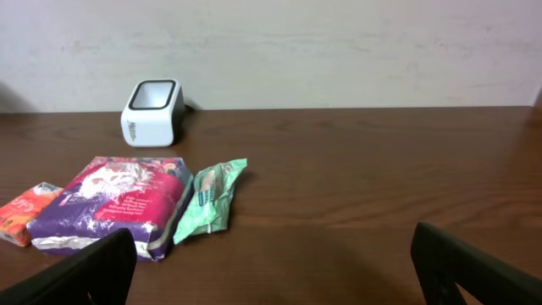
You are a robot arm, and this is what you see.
If the orange packet at (27,206) were slid straight toward the snack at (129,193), would it move left or right across the image?
A: left B: right
Answer:
B
In this photo, which edge of the snack faces toward the orange packet at (27,206): right or left?
A: right B: left
Answer:
B
